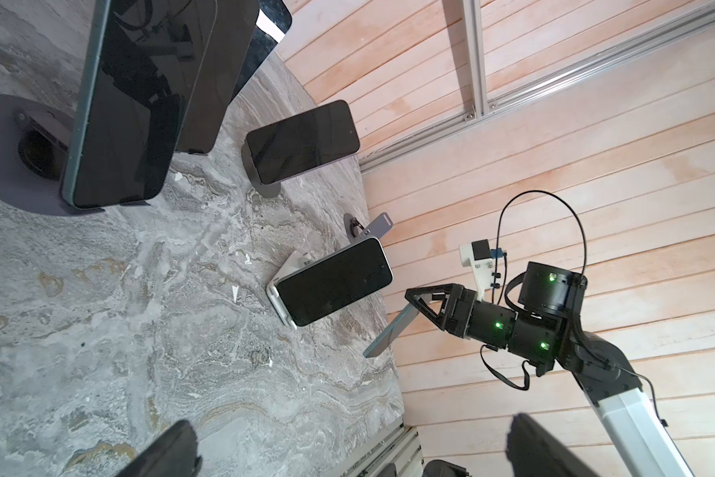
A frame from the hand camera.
[request] How far is the round grey phone stand at (16, 134) from where the fingertips are?
[reply] 29.3 cm
